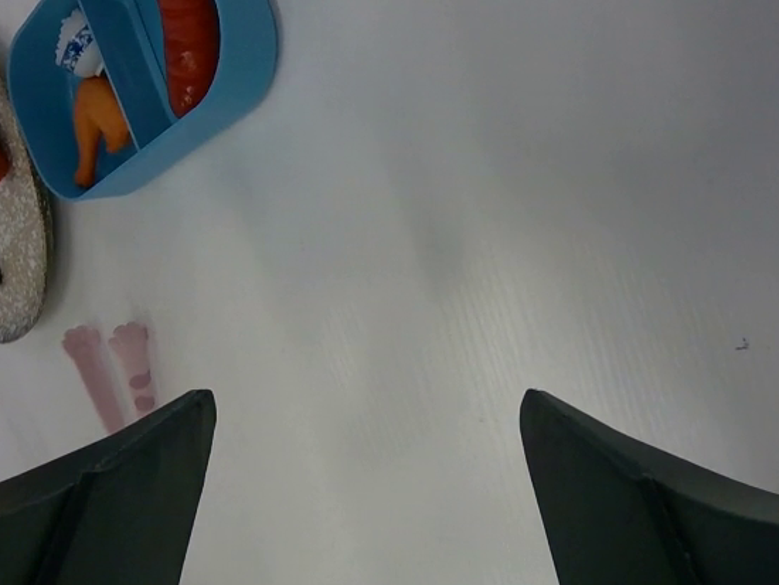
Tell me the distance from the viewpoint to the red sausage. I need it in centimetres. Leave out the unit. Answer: 27
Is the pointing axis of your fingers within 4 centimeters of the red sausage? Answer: Nope
